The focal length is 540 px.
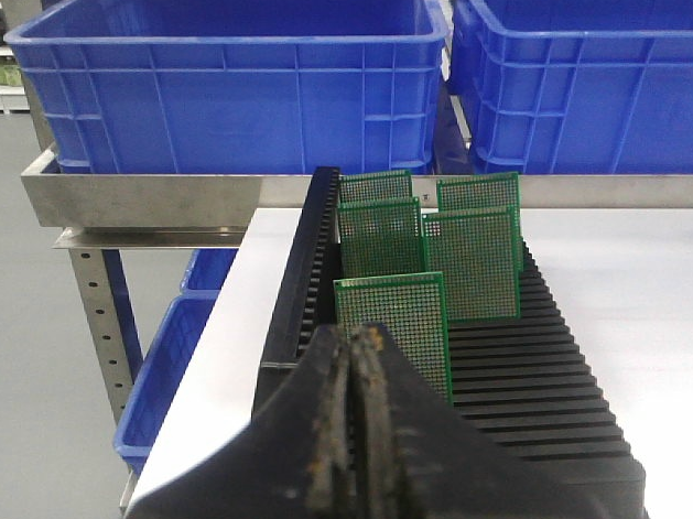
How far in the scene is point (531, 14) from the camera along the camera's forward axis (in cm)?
75.9

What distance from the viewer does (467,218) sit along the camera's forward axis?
0.348 m

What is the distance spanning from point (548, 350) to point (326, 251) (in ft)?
0.477

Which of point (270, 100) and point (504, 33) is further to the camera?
point (270, 100)

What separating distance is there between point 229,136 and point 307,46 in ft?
0.415

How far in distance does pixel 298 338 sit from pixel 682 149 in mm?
501

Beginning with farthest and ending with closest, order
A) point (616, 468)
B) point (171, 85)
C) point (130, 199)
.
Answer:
point (130, 199) → point (171, 85) → point (616, 468)

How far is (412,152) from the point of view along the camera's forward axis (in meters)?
0.567

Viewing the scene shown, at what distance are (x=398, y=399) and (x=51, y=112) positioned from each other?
58.6 cm

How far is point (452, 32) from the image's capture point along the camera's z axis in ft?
2.395

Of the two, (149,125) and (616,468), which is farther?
(149,125)

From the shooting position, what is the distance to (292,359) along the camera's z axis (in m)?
0.234

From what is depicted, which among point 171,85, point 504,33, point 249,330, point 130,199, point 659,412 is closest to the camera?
point 659,412

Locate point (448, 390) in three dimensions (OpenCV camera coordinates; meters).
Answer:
(0.055, 0.071, 0.296)

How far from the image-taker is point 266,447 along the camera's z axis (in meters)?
0.069

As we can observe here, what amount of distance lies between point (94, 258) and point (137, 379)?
0.210 metres

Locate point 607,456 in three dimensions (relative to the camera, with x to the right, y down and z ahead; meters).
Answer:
(0.124, 0.094, 0.264)

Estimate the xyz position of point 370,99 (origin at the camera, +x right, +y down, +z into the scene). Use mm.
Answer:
(24, -158, 531)

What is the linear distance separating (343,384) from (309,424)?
0.020 m

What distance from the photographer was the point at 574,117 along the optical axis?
1.768 ft

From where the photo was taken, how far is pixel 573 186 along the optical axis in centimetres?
57.4

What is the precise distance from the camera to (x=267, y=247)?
0.521 meters

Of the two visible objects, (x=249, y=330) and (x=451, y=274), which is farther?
(x=249, y=330)
